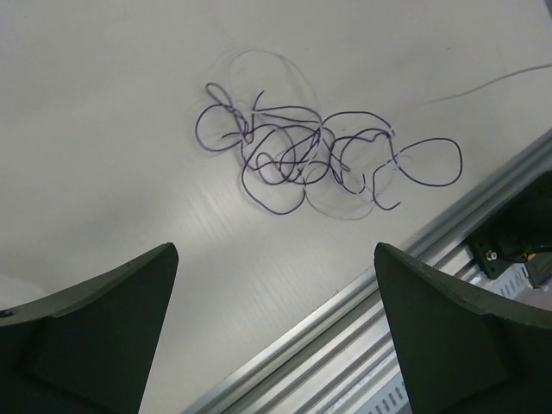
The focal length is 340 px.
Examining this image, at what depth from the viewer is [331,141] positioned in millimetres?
392

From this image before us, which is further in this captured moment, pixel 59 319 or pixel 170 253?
pixel 170 253

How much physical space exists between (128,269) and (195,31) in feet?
1.034

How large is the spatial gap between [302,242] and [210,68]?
0.685ft

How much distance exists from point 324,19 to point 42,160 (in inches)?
13.22

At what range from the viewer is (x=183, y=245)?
0.334 meters

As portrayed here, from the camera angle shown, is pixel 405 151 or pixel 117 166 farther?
pixel 405 151

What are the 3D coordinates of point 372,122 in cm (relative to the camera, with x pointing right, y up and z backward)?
(11.4, 10.9, -41.1)

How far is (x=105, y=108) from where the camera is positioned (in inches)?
12.45

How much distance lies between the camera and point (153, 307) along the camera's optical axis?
123 millimetres

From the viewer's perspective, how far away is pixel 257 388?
0.355 m

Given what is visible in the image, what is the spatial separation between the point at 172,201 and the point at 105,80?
12.9cm

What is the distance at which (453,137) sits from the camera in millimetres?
452

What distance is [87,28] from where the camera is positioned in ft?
1.030

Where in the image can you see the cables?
(319, 159)

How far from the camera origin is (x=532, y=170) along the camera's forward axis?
1.636 ft

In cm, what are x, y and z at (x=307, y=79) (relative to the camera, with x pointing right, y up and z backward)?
(3.4, 15.1, -38.5)

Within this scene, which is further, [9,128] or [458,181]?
[458,181]
